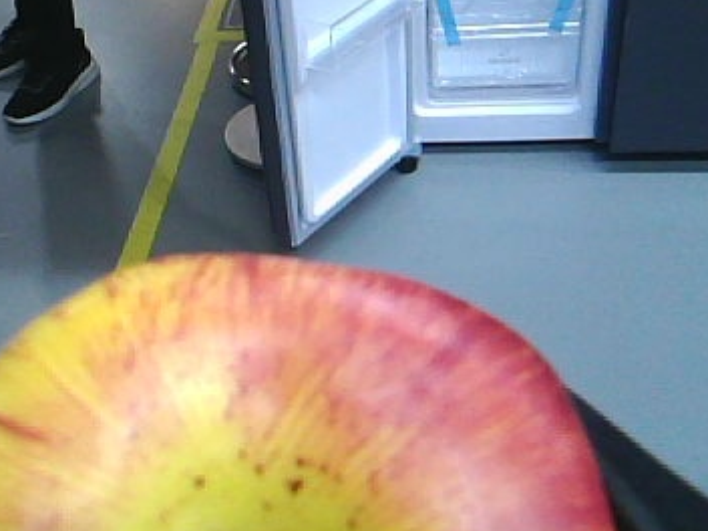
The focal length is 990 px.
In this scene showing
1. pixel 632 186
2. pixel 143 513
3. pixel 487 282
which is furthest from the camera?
pixel 632 186

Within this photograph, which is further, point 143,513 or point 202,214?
point 202,214

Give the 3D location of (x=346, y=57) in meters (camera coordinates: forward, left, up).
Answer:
(1.653, 0.012, 0.349)

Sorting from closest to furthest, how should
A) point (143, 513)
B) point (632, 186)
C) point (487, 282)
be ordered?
point (143, 513)
point (487, 282)
point (632, 186)

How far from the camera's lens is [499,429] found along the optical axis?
0.09 metres

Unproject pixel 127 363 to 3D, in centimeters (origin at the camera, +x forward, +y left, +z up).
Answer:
(9.0, 2.1, -0.9)

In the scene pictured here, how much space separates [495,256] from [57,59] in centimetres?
116.9

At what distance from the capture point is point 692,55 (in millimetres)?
1808

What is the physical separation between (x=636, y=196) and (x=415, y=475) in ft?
6.22

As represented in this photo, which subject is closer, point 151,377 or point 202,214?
point 151,377

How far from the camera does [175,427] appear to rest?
87mm

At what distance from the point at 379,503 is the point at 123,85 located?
238.7 centimetres

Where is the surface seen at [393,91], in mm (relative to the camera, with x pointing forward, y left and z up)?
(1837, -72, 322)

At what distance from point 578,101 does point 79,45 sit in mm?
1177

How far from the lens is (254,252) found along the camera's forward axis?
6.052ft

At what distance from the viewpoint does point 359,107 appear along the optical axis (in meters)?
1.76

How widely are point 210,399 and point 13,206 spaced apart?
6.730 feet

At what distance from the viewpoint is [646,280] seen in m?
1.74

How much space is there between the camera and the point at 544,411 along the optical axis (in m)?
0.09

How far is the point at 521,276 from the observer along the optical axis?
69.14 inches

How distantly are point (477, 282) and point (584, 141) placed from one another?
0.48 metres

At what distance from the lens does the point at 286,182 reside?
167.7cm

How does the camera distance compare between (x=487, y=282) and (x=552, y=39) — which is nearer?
(x=487, y=282)
